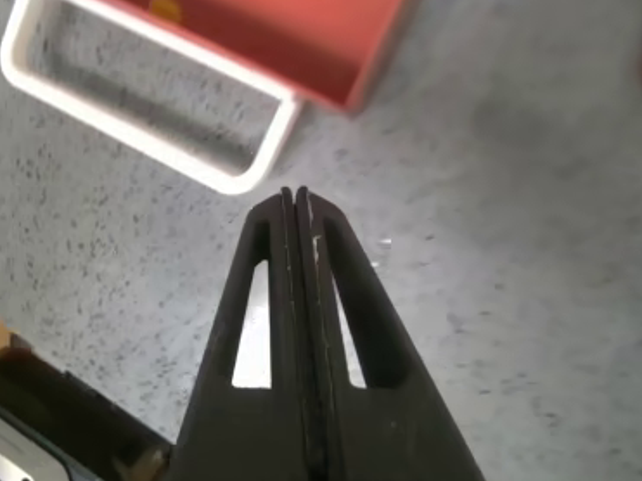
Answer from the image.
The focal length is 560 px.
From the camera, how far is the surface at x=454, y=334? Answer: 28.7cm.
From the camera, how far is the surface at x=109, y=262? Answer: 30.3cm.
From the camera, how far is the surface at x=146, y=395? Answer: 30.8cm.
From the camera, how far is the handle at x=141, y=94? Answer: 29.1cm.
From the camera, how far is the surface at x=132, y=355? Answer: 30.7cm.
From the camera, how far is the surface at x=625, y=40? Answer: 26.6cm.
